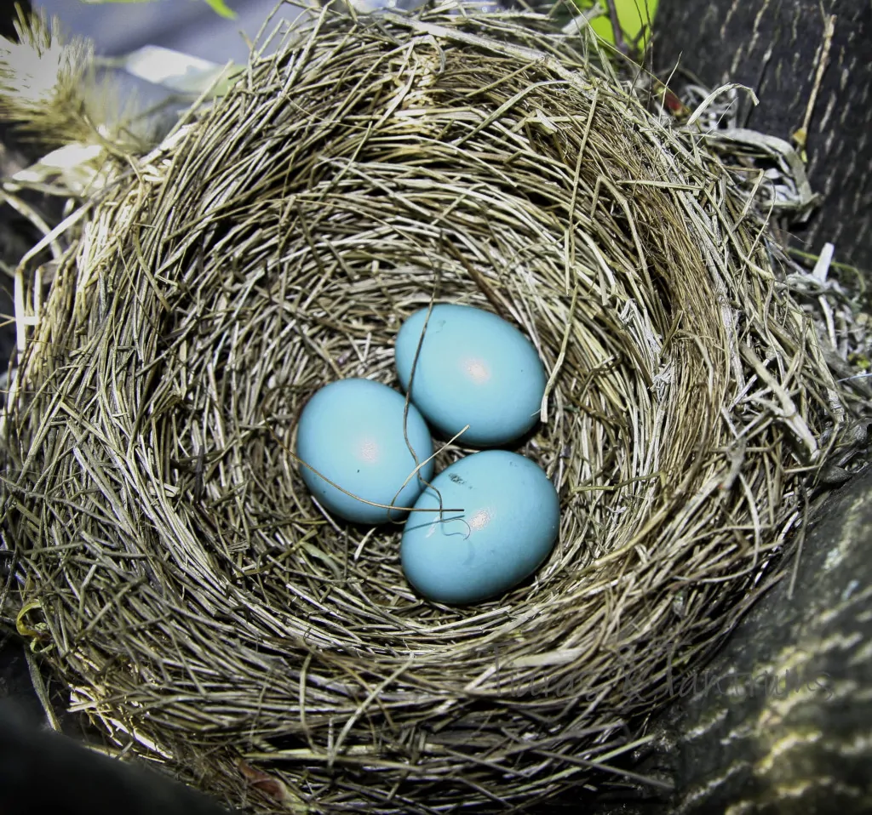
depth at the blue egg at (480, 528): 16.1 cm
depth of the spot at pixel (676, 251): 16.1 cm
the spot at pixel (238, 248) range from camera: 18.2 cm
